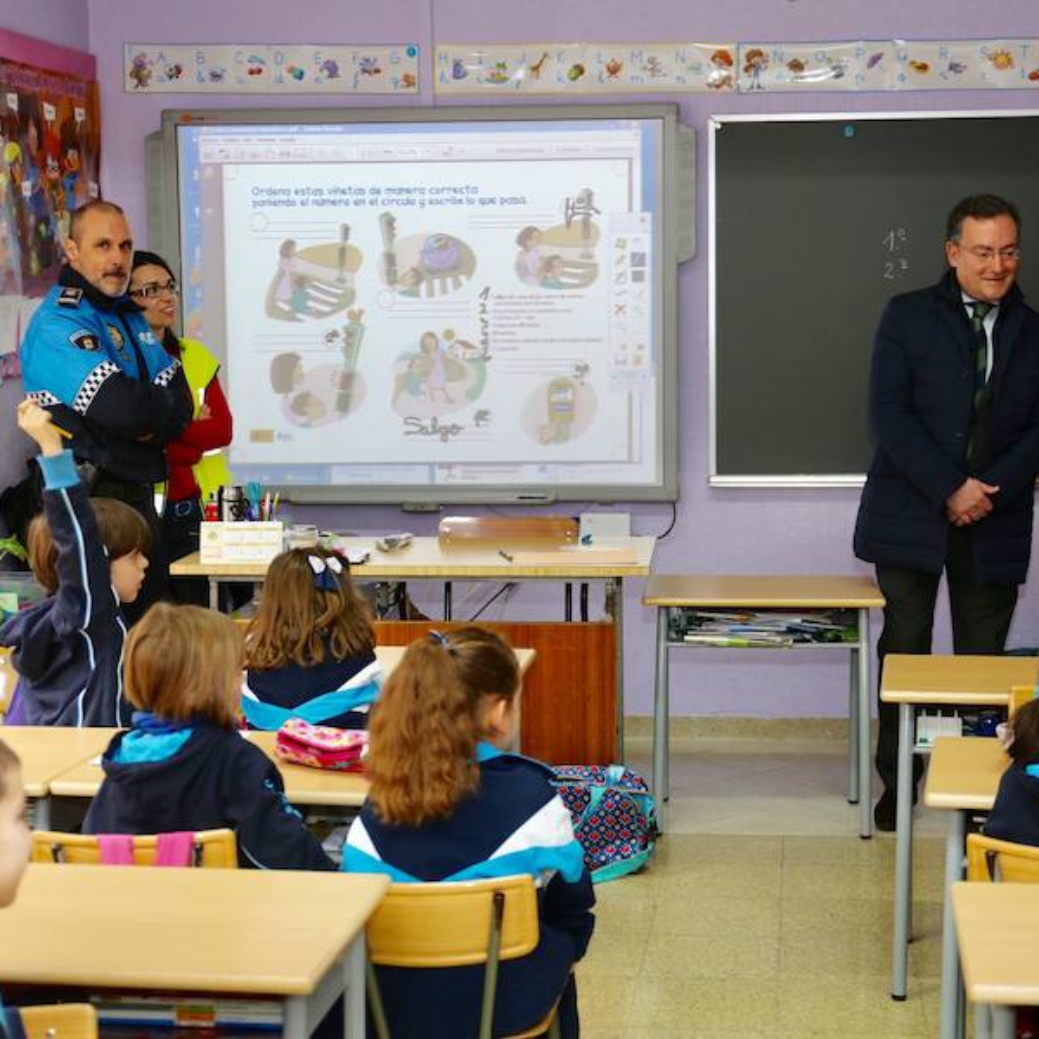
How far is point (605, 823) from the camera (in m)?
4.934
